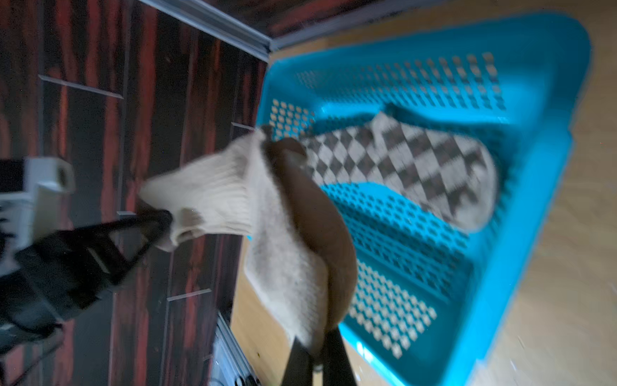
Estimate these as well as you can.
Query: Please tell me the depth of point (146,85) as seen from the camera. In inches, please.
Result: Close to 19.4 inches.
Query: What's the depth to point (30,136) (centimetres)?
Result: The camera is 41.4 centimetres from point (30,136).
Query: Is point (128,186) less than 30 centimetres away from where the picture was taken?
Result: no
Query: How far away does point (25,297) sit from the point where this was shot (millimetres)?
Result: Roughly 180 millimetres from the viewpoint.
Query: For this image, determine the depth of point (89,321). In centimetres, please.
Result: Point (89,321) sits about 53.2 centimetres away.
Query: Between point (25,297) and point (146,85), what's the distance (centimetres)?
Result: Approximately 43.8 centimetres.
